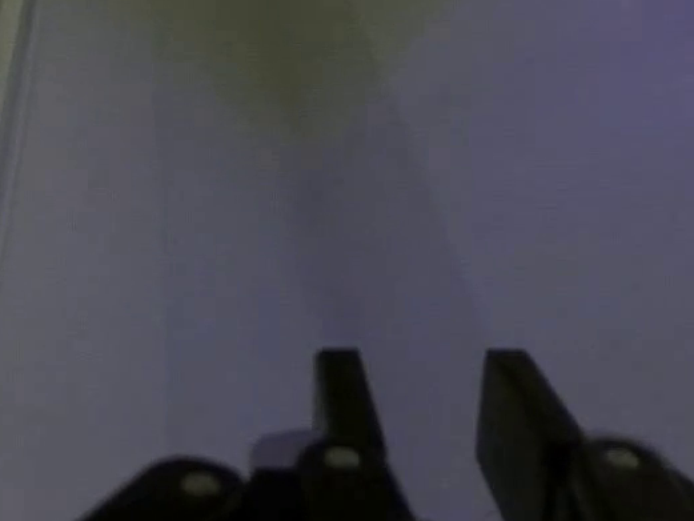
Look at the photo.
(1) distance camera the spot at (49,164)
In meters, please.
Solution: 0.452 meters
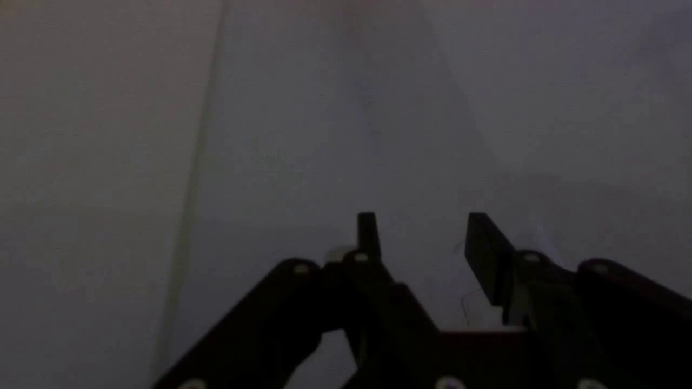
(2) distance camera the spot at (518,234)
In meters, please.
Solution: 0.200 meters
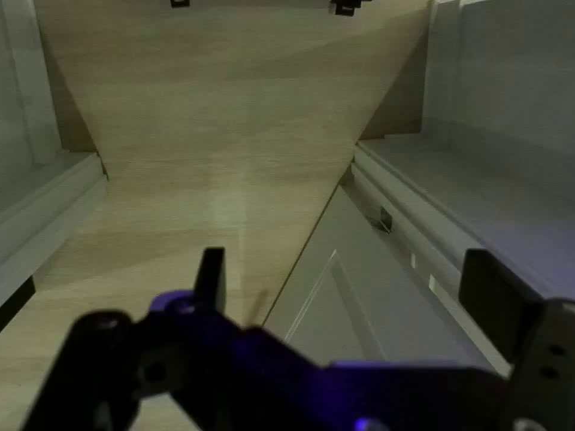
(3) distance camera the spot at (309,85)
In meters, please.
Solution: 1.283 meters
